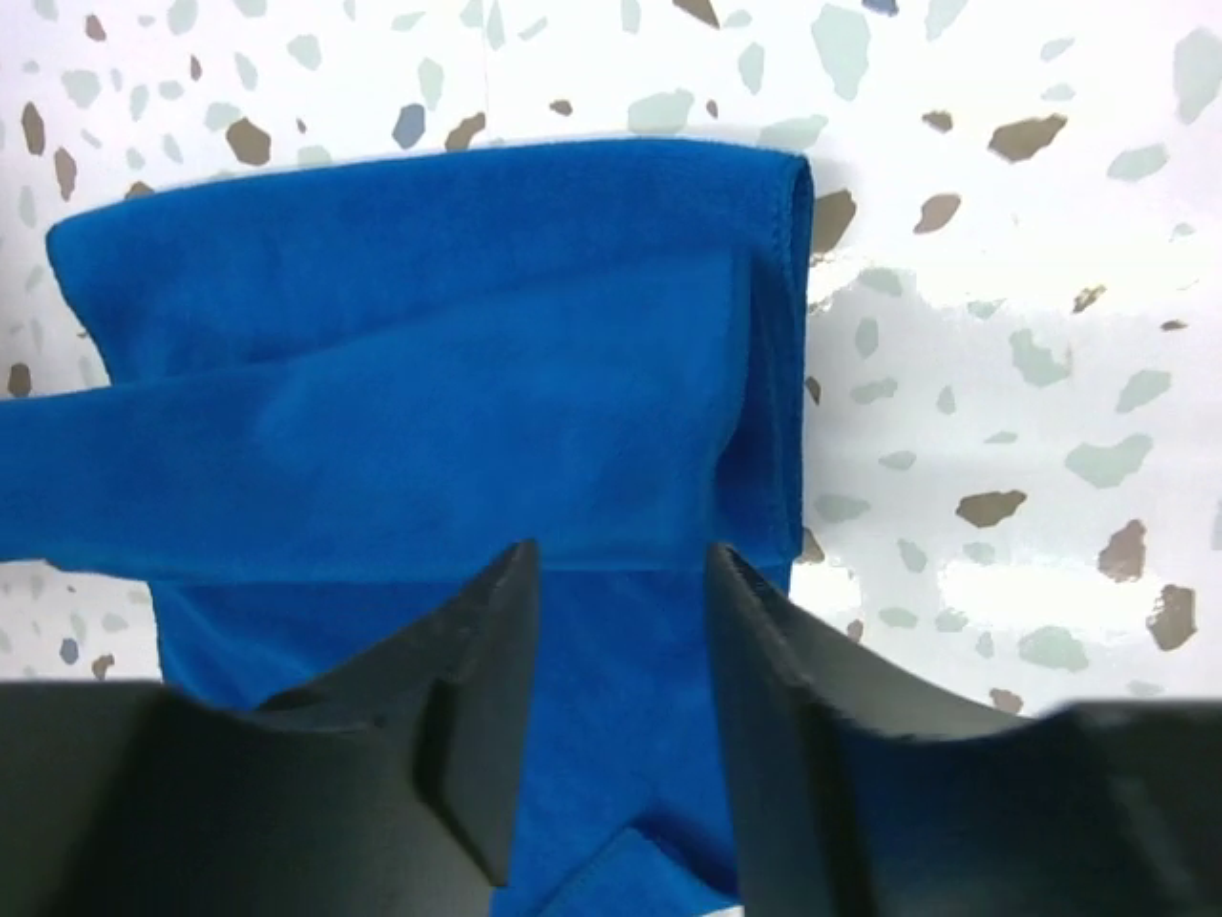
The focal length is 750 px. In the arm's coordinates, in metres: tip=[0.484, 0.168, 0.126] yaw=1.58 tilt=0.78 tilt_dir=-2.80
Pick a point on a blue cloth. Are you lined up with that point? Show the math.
Blue cloth: at (388, 371)
Spot straight below the gripper: (703, 492)
Error right in the picture ~ -0.114 m
Error up in the picture ~ 0.035 m
Picture right, in the arm's axes = (cos(yaw), sin(yaw)) = (cos(1.58), sin(1.58)) = (-0.009, 1.000)
Picture up, in the arm's axes = (-sin(yaw), cos(yaw)) = (-1.000, -0.009)
Move = error right * picture right + error up * picture up = -0.114 * (-0.009, 1.000) + 0.035 * (-1.000, -0.009) = (-0.034, -0.114) m
Target = tip + move = (0.484, 0.168) + (-0.034, -0.114) = (0.450, 0.054) m
Length of the move = sqrt((-0.034)**2 + (-0.114)**2) = 0.119 m
Lined up (within 0.02 m)? 0.119 >= 0.02, so no
